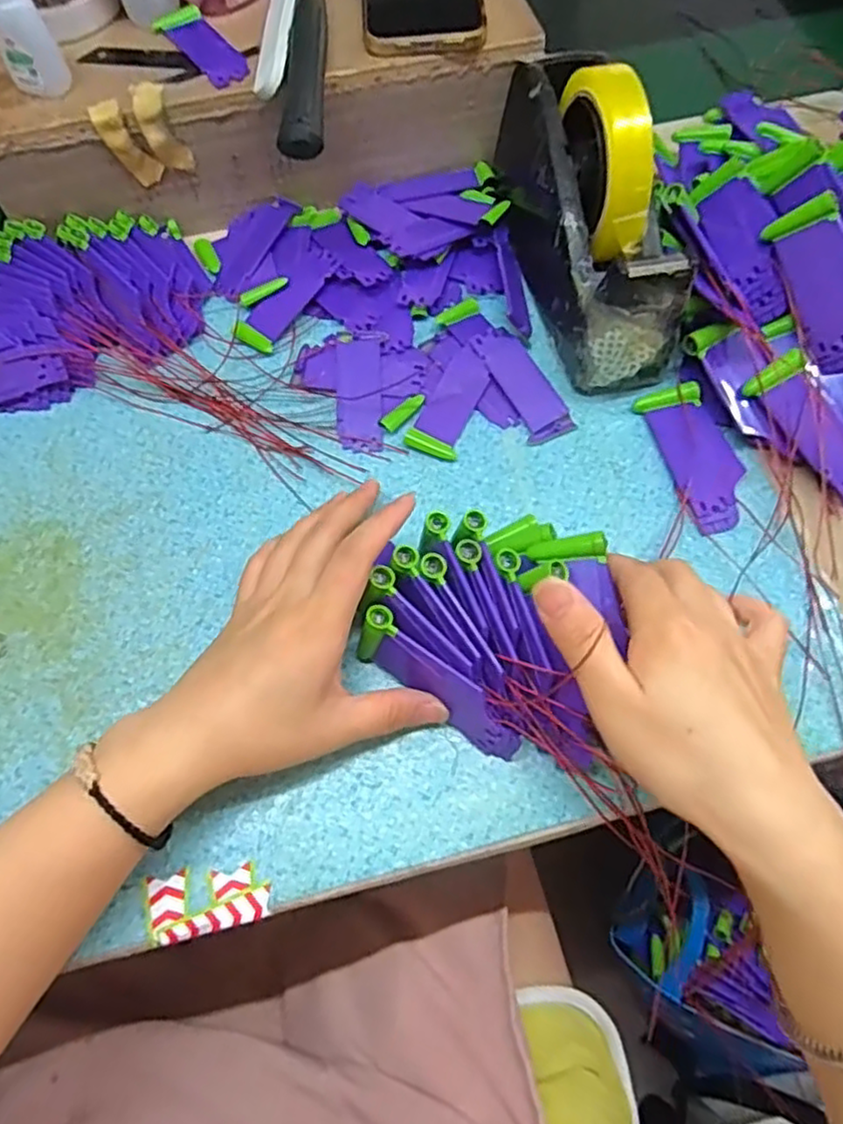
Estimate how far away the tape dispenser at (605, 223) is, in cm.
40.2
